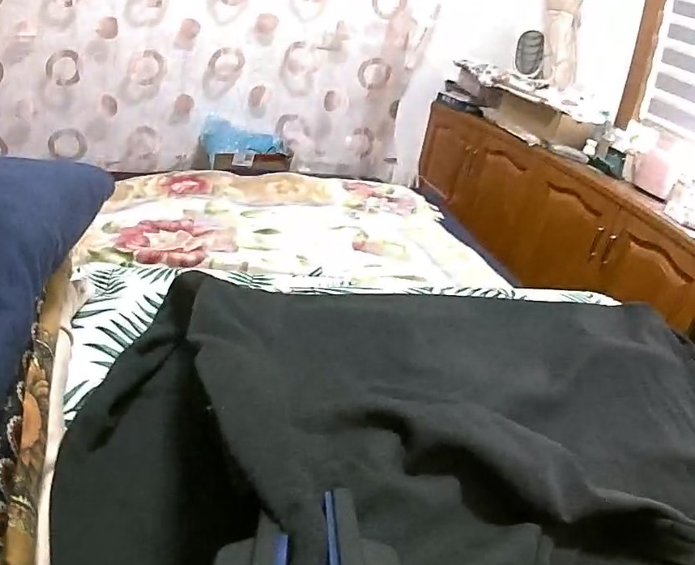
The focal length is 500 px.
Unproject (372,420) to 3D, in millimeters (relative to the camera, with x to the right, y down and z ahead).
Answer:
(13, 70, 247)

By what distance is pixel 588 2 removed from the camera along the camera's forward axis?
178.4 cm

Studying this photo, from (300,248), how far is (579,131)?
1.25 metres

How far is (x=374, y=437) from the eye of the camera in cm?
23.8

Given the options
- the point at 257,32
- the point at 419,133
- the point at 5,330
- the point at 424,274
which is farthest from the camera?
the point at 419,133

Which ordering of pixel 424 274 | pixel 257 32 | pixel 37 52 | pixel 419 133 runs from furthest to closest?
pixel 419 133, pixel 257 32, pixel 37 52, pixel 424 274

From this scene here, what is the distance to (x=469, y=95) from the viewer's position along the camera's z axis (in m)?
2.04

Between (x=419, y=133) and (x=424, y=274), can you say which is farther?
(x=419, y=133)

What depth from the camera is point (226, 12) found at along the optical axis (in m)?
1.71

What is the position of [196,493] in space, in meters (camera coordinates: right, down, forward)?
(-0.063, 0.086, 0.187)

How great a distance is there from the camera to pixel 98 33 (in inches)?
60.48

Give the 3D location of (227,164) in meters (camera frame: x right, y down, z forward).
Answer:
(-0.437, -0.449, 1.790)

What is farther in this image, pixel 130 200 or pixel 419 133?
pixel 419 133

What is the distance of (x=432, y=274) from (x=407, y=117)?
1.38 metres

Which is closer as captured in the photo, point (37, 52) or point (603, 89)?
point (37, 52)

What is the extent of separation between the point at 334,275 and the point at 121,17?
4.578ft

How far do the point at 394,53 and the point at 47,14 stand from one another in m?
1.40

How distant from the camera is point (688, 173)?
140.9cm

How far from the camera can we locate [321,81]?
1.98 m

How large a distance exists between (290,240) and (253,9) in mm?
1205

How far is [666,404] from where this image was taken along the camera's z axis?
0.33 meters

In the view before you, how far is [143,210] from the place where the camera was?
1.11 metres

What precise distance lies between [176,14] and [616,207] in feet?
5.48
